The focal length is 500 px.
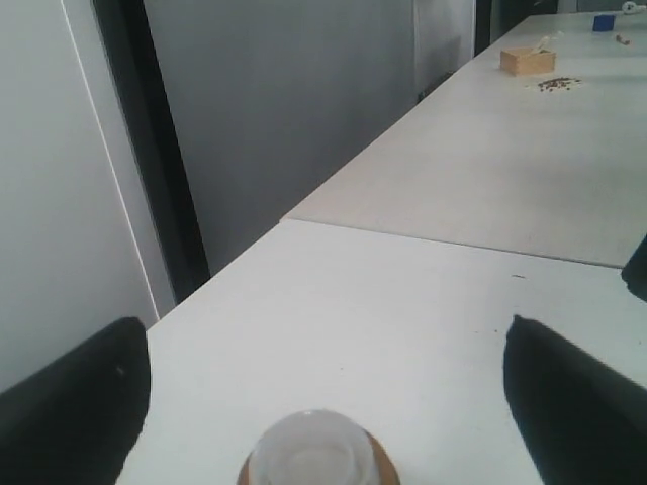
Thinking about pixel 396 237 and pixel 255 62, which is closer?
pixel 396 237

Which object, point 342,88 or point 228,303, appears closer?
point 228,303

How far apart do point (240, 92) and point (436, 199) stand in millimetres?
505

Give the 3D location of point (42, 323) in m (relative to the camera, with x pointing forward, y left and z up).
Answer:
(0.798, 0.443, -0.165)

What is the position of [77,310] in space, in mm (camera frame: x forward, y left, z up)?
(841, 410, -152)

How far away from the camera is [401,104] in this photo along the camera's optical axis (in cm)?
190.4

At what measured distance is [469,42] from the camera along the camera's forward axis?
284.4cm

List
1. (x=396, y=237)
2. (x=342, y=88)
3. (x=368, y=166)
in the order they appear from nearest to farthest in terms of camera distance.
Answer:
(x=396, y=237), (x=368, y=166), (x=342, y=88)

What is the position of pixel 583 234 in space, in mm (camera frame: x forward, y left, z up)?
(641, -334, -19)

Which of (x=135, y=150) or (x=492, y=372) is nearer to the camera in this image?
(x=492, y=372)

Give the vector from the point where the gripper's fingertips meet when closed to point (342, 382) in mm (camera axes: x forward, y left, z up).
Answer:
(344, -17, -119)

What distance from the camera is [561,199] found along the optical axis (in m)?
0.733

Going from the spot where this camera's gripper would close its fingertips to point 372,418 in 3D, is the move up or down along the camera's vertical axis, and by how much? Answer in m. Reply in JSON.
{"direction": "down", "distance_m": 0.136}

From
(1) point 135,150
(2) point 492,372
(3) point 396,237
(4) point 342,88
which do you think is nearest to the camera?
(2) point 492,372

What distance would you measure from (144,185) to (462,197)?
21.43 inches

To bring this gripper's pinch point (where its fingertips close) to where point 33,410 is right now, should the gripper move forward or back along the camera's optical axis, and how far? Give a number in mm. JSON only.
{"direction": "back", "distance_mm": 43}

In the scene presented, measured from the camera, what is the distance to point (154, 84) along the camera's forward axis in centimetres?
85.5

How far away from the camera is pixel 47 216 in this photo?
76.7cm

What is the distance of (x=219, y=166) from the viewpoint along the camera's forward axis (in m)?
1.023

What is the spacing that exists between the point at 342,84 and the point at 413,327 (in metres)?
1.070

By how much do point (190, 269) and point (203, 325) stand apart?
440 millimetres

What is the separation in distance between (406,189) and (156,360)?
1.588 ft

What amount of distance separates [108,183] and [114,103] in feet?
0.432

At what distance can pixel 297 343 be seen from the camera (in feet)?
1.705

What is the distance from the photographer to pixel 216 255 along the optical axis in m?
1.046

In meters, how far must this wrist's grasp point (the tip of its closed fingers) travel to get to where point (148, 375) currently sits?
0.043

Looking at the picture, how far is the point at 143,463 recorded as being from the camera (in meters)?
0.412
